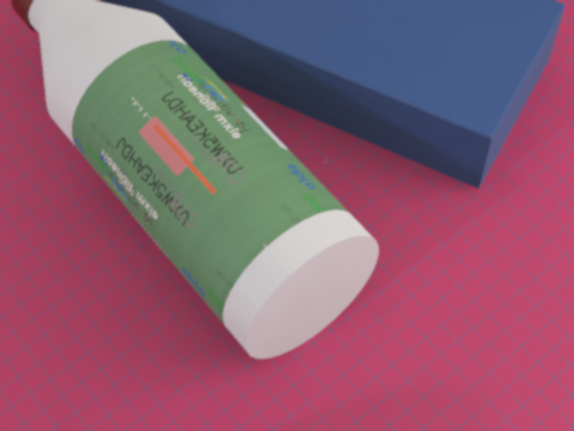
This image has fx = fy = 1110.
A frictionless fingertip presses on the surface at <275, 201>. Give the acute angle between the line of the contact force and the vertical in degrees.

5

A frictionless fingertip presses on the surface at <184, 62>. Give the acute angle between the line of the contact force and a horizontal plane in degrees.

58

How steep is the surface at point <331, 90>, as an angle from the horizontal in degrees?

90

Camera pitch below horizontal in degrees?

57

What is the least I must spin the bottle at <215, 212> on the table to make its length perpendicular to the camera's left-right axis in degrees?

37

